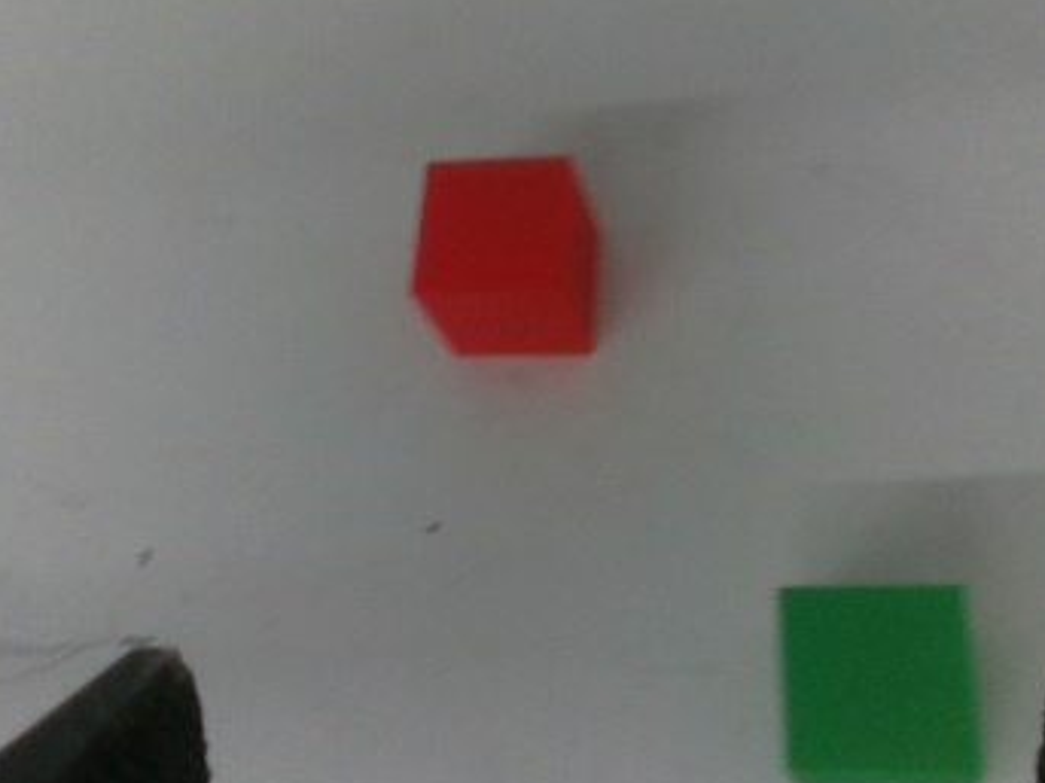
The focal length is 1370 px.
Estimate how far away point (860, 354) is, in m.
0.44
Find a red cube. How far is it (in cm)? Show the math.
Pixel: (507, 257)
Opposite edges: (507, 159), (507, 357)
Size in the image = 357 − 159 = 198 px
Physical size ≈ 6.7 cm
Depth = focal length × physical size / size in the image = 1370 × 6.7 / 198 = 46.4 cm
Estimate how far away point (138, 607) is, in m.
0.47
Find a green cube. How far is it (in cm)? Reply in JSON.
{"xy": [878, 690], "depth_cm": 35.2}
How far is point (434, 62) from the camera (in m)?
0.54
